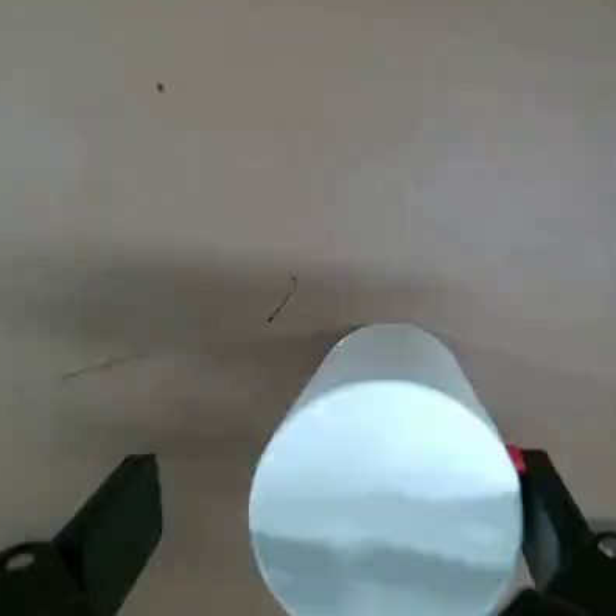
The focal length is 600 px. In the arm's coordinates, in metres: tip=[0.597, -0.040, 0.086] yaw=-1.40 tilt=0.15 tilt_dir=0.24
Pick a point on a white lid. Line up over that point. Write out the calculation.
White lid: pixel (386, 484)
Where the gripper would land: (342, 456)
Error right in the picture ≈ 0.011 m
Error up in the picture ≈ 0.004 m
Picture right, in the arm's axes = (cos(yaw), sin(yaw)) = (cos(-1.40), sin(-1.40)) = (0.170, -0.985)
Picture up, in the arm's axes = (-sin(yaw), cos(yaw)) = (0.985, 0.170)
Move = error right × picture right + error up × picture up = 0.011 × (0.170, -0.985) + 0.004 × (0.985, 0.170) = (0.006, -0.010) m
Target = tip + move = (0.597, -0.040) + (0.006, -0.010) = (0.603, -0.050) m
Distance to move = √(0.006² + (-0.010)²) = 0.012 m
Lined up before moving (within 0.02 m)? 0.012 < 0.02, so yes
